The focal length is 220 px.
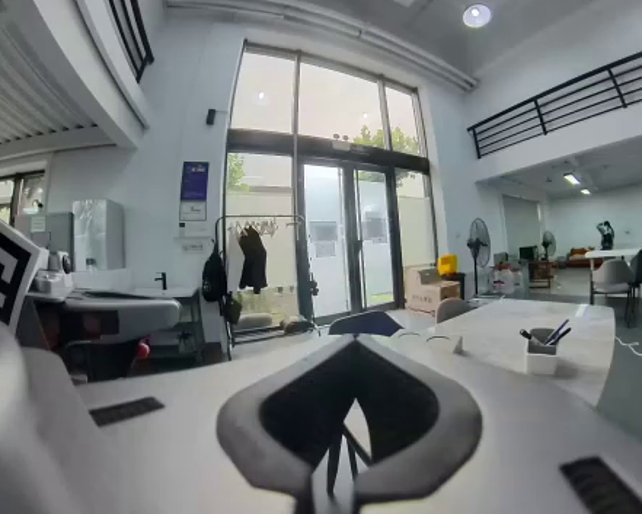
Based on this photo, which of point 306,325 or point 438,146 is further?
point 438,146

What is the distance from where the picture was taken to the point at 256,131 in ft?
8.742

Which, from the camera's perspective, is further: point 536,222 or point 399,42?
point 536,222

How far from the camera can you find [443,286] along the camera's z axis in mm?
2707

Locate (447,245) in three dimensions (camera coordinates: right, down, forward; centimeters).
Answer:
(220.2, -16.7, 340.1)

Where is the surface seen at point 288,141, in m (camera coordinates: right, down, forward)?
(-0.489, -1.585, 2.811)

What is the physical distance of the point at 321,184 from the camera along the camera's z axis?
3.005 meters

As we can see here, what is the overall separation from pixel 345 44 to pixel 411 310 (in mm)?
4598

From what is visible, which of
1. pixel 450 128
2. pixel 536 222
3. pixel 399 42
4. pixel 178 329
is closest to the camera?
pixel 178 329

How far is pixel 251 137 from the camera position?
265.0cm

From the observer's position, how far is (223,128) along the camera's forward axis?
7.536 ft

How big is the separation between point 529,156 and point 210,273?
4.987 m

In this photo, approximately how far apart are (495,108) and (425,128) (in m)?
1.620

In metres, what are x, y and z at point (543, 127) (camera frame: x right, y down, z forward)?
(3.688, -2.123, 2.092)

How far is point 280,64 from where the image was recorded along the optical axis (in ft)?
8.959

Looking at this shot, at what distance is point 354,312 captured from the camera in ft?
10.393

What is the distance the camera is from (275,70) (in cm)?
271.5

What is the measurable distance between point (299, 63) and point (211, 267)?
334.0 centimetres

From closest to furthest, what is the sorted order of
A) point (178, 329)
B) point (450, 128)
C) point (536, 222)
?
point (178, 329) < point (450, 128) < point (536, 222)

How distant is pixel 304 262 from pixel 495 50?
217.97 inches

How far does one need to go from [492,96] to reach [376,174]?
10.504ft

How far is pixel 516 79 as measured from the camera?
2250 mm

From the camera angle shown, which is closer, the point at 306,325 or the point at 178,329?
the point at 178,329
